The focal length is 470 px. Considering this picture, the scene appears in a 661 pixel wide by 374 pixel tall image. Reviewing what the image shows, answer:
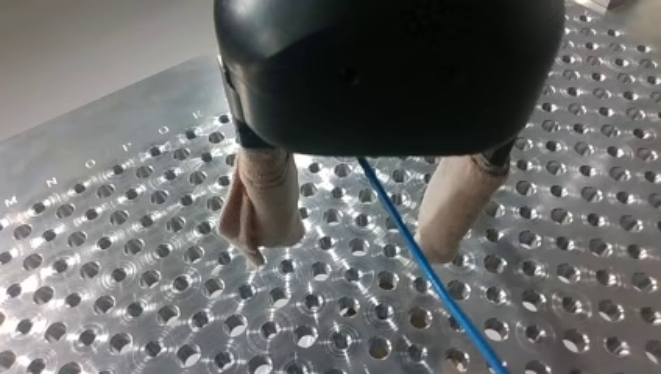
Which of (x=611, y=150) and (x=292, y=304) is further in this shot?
(x=611, y=150)

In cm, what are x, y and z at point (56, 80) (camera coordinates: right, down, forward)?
(-17.1, -7.5, 29.2)

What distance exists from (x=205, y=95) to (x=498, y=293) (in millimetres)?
190

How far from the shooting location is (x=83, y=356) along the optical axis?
0.602 ft

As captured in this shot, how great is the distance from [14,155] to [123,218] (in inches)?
3.29

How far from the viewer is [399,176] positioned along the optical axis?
0.228 m

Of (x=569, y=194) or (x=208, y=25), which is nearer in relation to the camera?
(x=569, y=194)

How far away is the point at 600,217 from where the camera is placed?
207 mm

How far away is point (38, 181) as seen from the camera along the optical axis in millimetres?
240

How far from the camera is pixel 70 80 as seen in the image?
29.1 centimetres

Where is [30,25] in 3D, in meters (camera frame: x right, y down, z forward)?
(-0.215, -0.124, 0.333)

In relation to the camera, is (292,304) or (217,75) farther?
(217,75)

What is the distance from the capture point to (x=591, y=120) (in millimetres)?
242

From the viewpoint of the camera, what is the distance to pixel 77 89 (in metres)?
0.285

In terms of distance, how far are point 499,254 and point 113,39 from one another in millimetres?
278

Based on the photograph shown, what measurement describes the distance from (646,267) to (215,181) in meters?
0.192

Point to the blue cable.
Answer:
(421, 264)

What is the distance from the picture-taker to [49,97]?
0.282 metres
